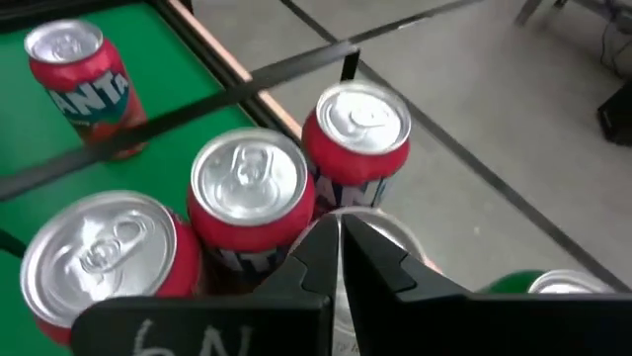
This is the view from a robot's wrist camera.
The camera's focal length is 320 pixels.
[request] Estimate the camera's range to point <416, 136>. (in metres) Return JSON.
[reply] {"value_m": 1.54}
[request] What distance is point <520, 23> from the camera at (metres)? Return JSON.
[reply] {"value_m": 2.22}
[request] Estimate the distance between the camera and point <292, 170>. (in metres) Return JSON.
[reply] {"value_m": 0.15}
[request] What's the z-distance of point <530, 137> from the camera (metres)? Return JSON.
[reply] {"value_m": 1.62}
[request] Next, the distance between point <455, 189> and point <518, 36>. (in metres) Return JSON.
[reply] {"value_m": 1.47}
[request] Is it point <518, 36> or point <455, 189> that's farther from the camera? Return JSON.
[reply] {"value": "point <518, 36>"}
[request] Judging from the image, how far is point <292, 170> from point <520, 23> (metres)? Return JSON.
[reply] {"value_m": 2.75}
[request] how far between point <530, 137> and point <416, 136>
(in metres) Return JSON.
[reply] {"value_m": 0.62}
